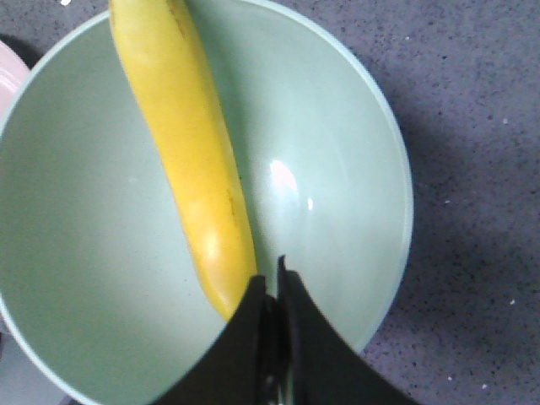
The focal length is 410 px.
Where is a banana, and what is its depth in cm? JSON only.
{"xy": [158, 45], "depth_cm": 17.8}
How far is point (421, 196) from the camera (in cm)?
26.7
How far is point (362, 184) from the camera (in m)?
0.22
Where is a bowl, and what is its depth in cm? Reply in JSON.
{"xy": [104, 304], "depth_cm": 22.8}
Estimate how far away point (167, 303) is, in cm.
24.8
